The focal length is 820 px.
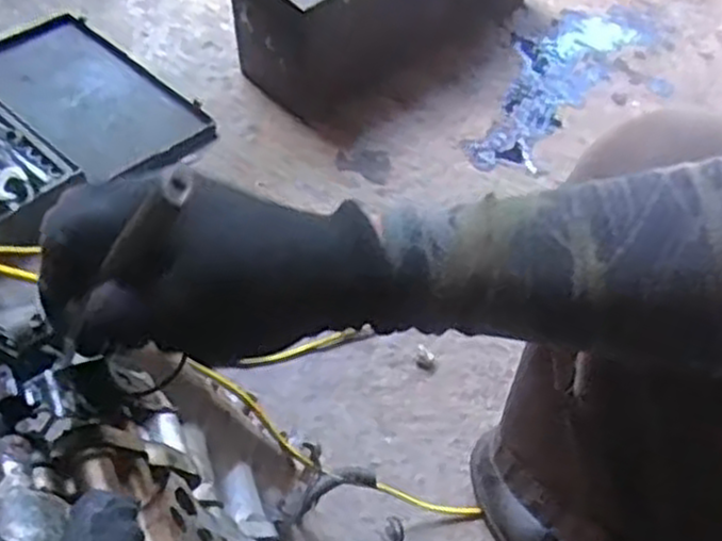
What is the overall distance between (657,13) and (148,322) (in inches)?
51.06

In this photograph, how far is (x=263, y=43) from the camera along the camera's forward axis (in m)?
1.166

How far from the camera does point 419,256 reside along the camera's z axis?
33.9 cm

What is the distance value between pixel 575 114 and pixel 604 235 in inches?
36.23

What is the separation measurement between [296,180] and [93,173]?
254mm

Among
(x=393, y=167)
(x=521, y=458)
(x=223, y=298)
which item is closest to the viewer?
(x=223, y=298)

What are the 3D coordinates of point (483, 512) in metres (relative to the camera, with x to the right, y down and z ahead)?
(0.122, 0.240, 0.781)

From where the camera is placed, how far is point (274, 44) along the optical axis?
115.0 centimetres

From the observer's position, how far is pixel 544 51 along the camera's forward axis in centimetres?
132.0

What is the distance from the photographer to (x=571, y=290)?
33.9 centimetres

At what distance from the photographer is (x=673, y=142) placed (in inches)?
16.68

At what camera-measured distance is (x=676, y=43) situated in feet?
4.504

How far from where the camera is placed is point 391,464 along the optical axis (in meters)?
0.834

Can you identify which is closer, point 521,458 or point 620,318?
point 620,318

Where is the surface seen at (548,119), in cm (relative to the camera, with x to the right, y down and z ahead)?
(26.5, -20.5, 120.3)

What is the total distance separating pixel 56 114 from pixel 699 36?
994mm

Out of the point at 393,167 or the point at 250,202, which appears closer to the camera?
the point at 250,202

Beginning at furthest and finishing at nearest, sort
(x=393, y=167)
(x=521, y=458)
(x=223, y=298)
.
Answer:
(x=393, y=167)
(x=521, y=458)
(x=223, y=298)

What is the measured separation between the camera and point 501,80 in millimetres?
1263

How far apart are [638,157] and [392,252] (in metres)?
0.162

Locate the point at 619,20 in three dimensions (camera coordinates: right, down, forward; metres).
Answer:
(0.415, -0.391, 1.395)

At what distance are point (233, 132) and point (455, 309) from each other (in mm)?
857
